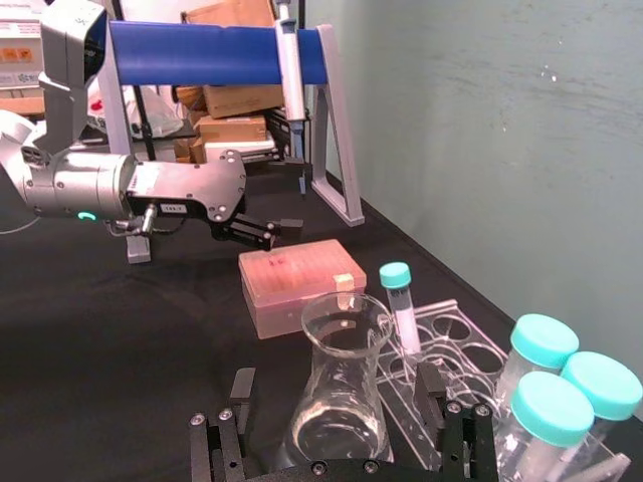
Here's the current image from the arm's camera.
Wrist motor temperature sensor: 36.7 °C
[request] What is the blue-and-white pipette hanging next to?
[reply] It is hanging next to the blue bar of the stand at the back.
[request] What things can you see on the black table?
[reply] I can see a glass flask, a clear rack, tubes with teal caps, a box with a reddish lid, a stand with a blue bar and another robot arm.
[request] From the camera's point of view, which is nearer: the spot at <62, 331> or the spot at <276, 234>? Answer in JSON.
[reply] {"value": "spot at <276, 234>"}
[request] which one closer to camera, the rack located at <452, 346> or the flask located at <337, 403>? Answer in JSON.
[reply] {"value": "flask"}
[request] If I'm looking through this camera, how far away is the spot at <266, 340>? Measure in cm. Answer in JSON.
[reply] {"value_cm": 38.6}
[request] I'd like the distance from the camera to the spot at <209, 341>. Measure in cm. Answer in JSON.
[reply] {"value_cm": 38.2}
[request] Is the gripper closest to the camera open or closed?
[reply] The gripper is open, with its two fingers spread apart.
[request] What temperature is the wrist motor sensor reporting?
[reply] The wrist motor sensor is reporting 36.7 °C.
